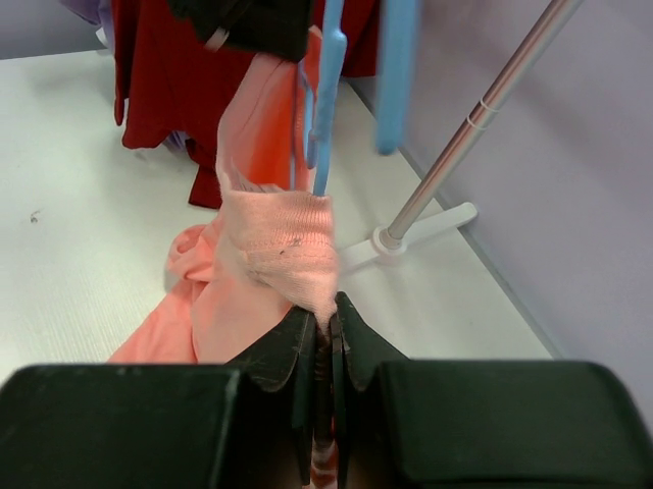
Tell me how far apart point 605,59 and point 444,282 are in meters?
0.344

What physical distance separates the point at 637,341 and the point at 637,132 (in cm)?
27.4

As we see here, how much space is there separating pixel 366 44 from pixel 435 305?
44.7 cm

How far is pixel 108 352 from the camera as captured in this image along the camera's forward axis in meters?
0.437

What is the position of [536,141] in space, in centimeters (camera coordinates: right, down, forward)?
(29.6, -14.1, 55.3)

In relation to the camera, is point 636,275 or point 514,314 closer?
point 636,275

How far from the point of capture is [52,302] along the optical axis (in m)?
0.446

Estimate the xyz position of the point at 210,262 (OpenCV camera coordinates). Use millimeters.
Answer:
(-126, 22, 452)

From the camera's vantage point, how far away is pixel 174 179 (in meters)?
0.568

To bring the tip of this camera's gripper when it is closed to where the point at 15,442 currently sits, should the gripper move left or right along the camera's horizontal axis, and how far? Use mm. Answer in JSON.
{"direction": "left", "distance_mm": 23}

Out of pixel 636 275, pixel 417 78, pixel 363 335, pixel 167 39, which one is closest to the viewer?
pixel 363 335

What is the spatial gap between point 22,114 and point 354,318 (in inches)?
25.26

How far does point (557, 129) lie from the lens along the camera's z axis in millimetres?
526

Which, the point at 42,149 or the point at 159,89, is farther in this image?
the point at 42,149

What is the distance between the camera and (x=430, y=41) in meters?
0.642

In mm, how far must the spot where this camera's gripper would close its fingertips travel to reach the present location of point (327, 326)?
35

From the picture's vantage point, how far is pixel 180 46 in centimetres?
43.8

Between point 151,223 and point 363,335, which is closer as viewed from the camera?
point 363,335

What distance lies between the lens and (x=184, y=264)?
1.508 ft

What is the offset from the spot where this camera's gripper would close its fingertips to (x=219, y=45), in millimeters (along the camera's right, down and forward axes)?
(-44, -105, 21)

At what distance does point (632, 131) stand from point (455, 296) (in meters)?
0.301

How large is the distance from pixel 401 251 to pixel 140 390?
56.8cm

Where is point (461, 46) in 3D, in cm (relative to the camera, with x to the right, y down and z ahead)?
(20.9, -29.6, 59.9)

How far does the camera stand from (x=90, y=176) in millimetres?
534

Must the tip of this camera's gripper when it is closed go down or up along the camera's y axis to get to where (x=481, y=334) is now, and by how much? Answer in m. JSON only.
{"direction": "down", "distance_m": 0.114}

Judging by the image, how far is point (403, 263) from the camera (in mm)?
610

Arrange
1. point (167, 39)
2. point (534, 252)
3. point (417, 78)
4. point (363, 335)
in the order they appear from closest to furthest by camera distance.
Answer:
point (363, 335) → point (167, 39) → point (534, 252) → point (417, 78)
